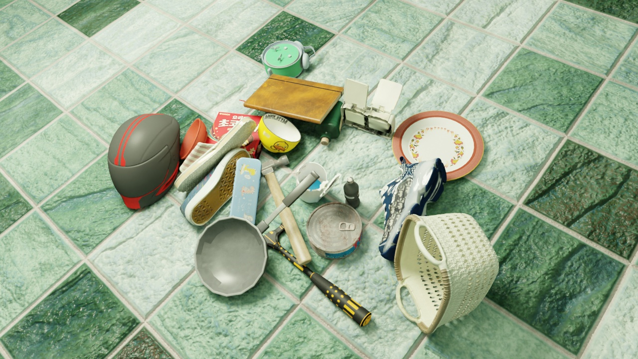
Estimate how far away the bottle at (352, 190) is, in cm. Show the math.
Edge pixels: (350, 176), (353, 207)
Physical size parallel to the image plane ≈ 7.4 cm
Size in the image = √((353 - 350)² + (207 - 176)²) = 31 px
Focal length ≈ 460 px
Depth = focal length × physical size / size in the image = 460 × 7.4 / 31 = 109.8 cm
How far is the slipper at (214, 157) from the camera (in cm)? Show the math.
Edge pixels: (176, 189), (254, 121)
Physical size parallel to the image plane ≈ 26.5 cm
Size in the image = √((254 - 176)² + (189 - 121)²) = 103 px
Depth = focal length × physical size / size in the image = 460 × 26.5 / 103 = 118.3 cm
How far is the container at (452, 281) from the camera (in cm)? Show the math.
Edge pixels: (433, 215), (432, 332)
Physical size parallel to the image plane ≈ 23.0 cm
Size in the image = √((433 - 432)² + (332 - 215)²) = 117 px
Depth = focal length × physical size / size in the image = 460 × 23.0 / 117 = 90.4 cm
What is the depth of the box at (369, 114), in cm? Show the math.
Edge pixels: (343, 96), (399, 96)
Physical size parallel to the image plane ≈ 14.7 cm
Size in the image = 399 - 343 = 56 px
Depth = focal length × physical size / size in the image = 460 × 14.7 / 56 = 120.8 cm
